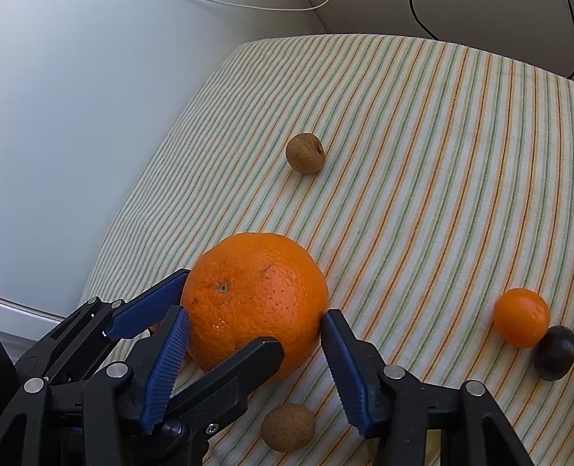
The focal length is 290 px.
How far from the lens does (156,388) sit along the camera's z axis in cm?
6.8

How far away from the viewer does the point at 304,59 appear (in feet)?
0.76

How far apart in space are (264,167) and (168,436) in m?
0.17

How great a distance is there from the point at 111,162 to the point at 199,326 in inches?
9.74

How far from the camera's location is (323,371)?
130 millimetres

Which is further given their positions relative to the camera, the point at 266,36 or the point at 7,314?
the point at 266,36

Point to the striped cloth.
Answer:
(465, 167)

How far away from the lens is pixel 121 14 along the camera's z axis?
205 millimetres

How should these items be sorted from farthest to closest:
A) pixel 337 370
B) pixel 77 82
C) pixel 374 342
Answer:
pixel 77 82 > pixel 374 342 > pixel 337 370

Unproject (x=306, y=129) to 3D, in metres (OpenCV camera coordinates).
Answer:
(0.015, -0.073, 0.198)

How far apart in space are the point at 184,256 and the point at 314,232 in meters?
0.10

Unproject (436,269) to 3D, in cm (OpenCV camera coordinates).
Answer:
(7.0, 1.7, 12.5)

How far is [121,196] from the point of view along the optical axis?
28.9 cm

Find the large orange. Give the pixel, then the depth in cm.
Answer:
(255, 305), 10.5 cm

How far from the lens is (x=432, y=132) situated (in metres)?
0.15

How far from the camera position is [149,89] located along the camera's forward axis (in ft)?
0.88

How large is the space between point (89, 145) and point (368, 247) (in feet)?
0.91

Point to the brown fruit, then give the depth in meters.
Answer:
(288, 428), 0.111 meters

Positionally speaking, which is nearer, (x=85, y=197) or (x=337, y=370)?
(x=337, y=370)

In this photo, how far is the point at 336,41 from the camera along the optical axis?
22.1 cm
